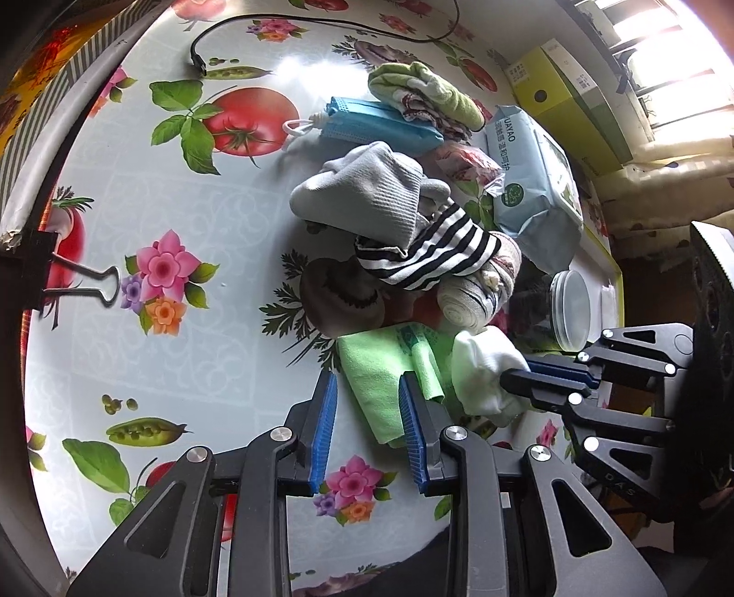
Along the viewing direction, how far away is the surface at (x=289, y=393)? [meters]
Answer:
0.153 meters
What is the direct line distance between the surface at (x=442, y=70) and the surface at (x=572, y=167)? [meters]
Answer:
0.306 meters
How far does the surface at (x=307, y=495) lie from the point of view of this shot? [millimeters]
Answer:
66 millimeters
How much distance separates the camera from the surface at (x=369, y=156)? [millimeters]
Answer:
127 millimeters
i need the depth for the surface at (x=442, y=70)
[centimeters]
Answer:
24.4 centimeters
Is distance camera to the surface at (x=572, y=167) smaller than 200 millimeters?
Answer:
No
